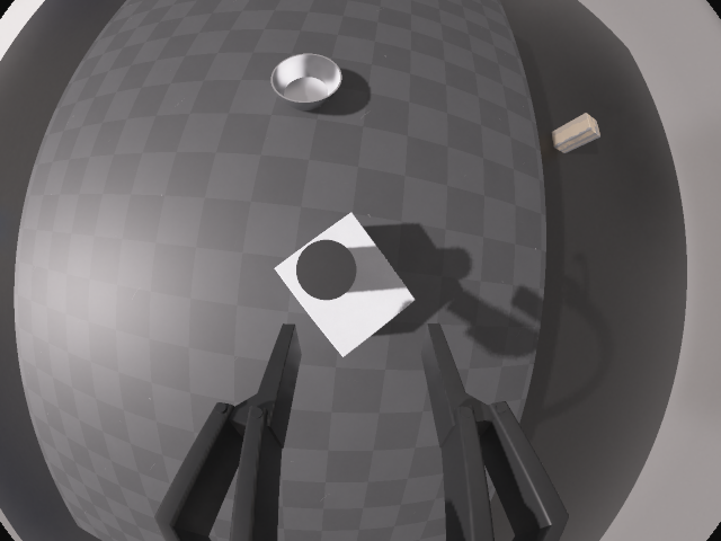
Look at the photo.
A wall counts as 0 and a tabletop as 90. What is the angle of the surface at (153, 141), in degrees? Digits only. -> 90
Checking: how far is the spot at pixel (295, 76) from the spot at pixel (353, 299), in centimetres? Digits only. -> 27
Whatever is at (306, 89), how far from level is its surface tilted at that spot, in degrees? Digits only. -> 0
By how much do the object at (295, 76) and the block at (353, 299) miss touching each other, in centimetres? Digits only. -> 13
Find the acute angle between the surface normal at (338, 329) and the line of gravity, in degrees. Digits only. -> 0
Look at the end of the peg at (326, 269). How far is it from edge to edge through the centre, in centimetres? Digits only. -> 3
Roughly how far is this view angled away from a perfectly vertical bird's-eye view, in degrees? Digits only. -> 10
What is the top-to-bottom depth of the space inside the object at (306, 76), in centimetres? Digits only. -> 3
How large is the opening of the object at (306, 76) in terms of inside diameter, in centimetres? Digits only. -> 7
